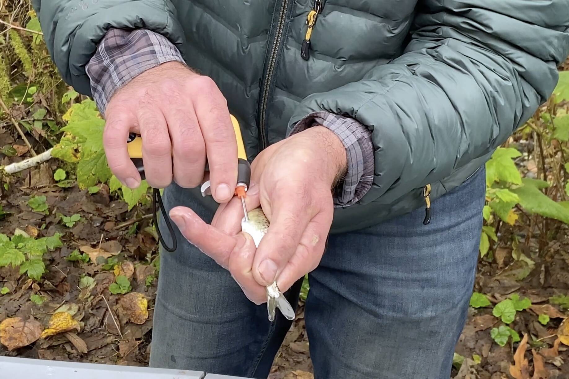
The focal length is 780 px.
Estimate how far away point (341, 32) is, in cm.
63.0
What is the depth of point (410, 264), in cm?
70.5
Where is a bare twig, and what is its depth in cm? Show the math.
Location: (112, 317)
Edge pixels: (102, 295), (123, 338)
Apparent span = sqrt((123 - 102)**2 + (338 - 295)**2) = 48 px
Physical span ~ 7.1 cm
Depth = focal length * physical span / apparent span = 780 * 7.1 / 48 = 115.4 cm
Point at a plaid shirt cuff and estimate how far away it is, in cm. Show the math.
Location: (126, 60)
Edge pixels: (91, 82), (164, 36)
Apparent span = sqrt((164 - 91)**2 + (82 - 36)**2) = 86 px
Physical span ~ 7.0 cm
Depth = focal length * physical span / apparent span = 780 * 7.0 / 86 = 63.5 cm
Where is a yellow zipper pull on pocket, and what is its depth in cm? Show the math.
Location: (428, 204)
Edge pixels: (427, 184), (427, 224)
Apparent span = 224 - 184 = 40 px
Physical span ~ 3.4 cm
Depth = focal length * physical span / apparent span = 780 * 3.4 / 40 = 66.3 cm
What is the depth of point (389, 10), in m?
0.62
